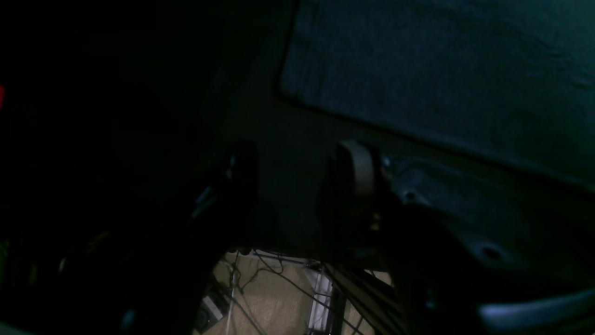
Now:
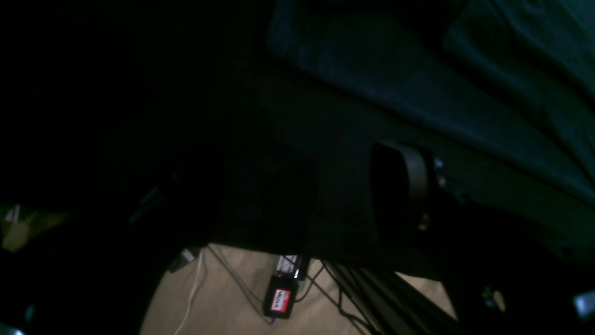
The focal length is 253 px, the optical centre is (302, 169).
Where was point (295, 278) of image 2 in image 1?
[330, 333]
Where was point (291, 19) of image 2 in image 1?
[297, 71]
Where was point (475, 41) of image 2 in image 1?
[447, 71]
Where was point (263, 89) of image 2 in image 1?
[280, 120]
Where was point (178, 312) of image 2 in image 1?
out of view
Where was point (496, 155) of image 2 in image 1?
[489, 160]
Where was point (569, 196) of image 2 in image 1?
[578, 195]
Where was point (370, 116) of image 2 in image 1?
[367, 135]
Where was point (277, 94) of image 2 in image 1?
[290, 123]
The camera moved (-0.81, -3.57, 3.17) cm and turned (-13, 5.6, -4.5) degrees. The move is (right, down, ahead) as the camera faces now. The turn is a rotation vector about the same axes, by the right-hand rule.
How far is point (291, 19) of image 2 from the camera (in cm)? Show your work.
Same point in image 1: (297, 71)
Lens distortion: small
Corrected for the turn = (297, 71) rotated by (13, -5.6, 4.5) degrees = (281, -5)
Disparity in y = -5 - 19 = -24 px
Pixels from centre = -5 - 169 = -174 px
Depth = (focal length * move down - pixels from centre * move ahead) / disparity = (253 * (-3.57) - (-174) * 3.17) / (-24) = (-903.21 - (-551.58)) / (-24) = -351.63 / (-24) = 14.7 cm
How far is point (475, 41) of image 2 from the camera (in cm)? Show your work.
Same point in image 1: (447, 71)
Lens distortion: small
Corrected for the turn = (447, 71) rotated by (13, -5.6, 4.5) degrees = (440, 17)
Disparity in x = 440 - 475 = -35 px
Pixels from centre = 440 - 302 = 138 px
Depth = (focal length * move right - pixels from centre * move ahead) / disparity = (253 * (-0.81) - 138 * 3.17) / (-35) = (-204.93 - 437.46) / (-35) = -642.39 / (-35) = 18.4 cm
